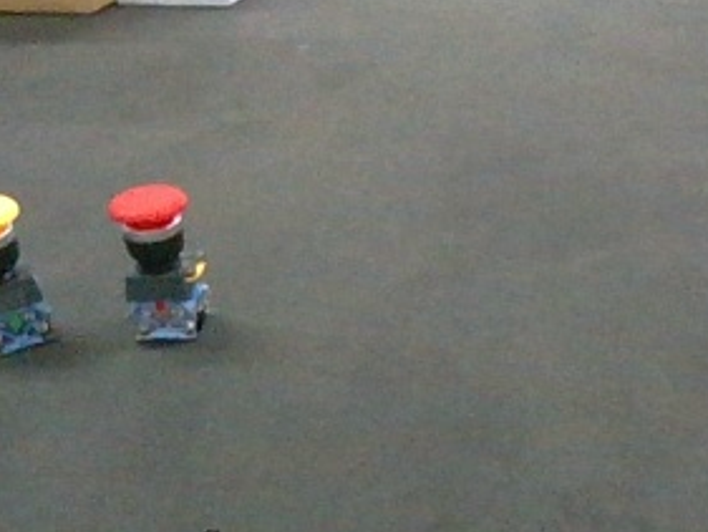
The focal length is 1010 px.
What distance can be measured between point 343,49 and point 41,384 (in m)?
0.62

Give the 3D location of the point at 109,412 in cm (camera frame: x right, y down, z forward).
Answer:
(-11.6, 7.2, 51.8)

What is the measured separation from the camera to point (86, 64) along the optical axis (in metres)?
1.07

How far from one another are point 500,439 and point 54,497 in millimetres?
197

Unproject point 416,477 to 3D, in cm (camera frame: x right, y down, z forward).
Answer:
(2.8, 9.5, 44.9)

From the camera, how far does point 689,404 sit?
480mm

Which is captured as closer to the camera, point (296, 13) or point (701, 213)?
point (701, 213)

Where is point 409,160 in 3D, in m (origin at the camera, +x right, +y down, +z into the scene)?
(0.045, -0.081, 0.797)

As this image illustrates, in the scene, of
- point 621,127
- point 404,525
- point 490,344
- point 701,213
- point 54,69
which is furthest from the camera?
point 54,69

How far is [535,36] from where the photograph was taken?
108.9cm

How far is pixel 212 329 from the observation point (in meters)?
0.58

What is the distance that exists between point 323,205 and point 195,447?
0.28 m

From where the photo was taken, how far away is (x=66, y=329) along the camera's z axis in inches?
23.35

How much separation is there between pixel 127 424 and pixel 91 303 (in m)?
0.13

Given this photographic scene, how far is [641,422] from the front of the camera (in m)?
0.47

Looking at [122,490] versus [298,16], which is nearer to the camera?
[122,490]

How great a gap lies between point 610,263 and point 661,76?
395mm

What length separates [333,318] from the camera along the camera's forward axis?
583mm

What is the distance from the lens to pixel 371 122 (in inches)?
34.63

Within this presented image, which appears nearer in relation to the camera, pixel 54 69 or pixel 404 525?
pixel 404 525

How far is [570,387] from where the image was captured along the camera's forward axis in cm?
50.3

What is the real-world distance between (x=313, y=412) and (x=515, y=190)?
297 mm

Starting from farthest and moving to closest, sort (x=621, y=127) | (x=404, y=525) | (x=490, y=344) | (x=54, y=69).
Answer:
(x=54, y=69) → (x=621, y=127) → (x=490, y=344) → (x=404, y=525)
